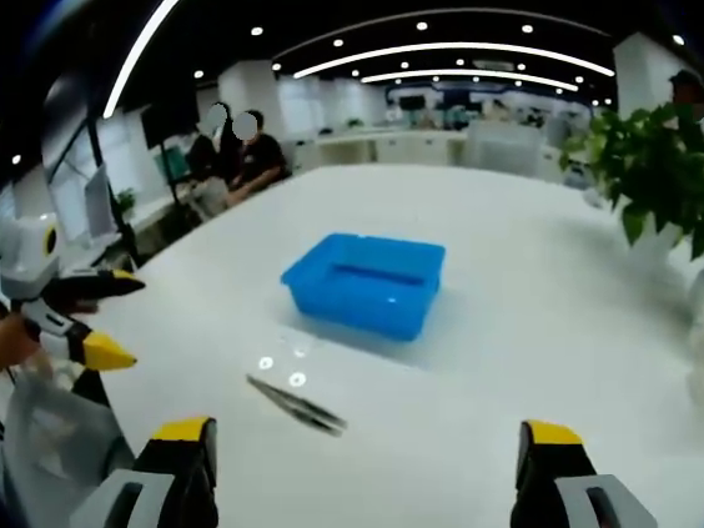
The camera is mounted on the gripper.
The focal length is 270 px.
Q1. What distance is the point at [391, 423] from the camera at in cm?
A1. 18.7 centimetres

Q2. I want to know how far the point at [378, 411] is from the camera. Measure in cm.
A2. 20.0 centimetres

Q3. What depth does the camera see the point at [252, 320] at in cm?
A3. 33.1 centimetres

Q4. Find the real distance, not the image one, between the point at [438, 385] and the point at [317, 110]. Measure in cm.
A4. 580.7 centimetres

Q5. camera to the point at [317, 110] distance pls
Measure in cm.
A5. 487.4 centimetres

